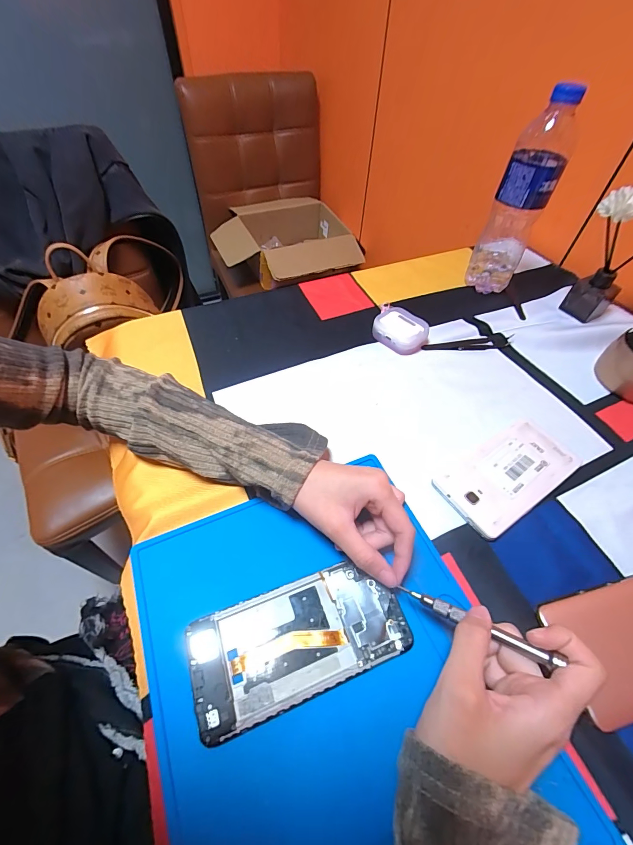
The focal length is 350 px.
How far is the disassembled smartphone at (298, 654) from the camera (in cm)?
25.0
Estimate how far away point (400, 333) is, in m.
0.440
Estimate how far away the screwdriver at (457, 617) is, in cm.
22.6
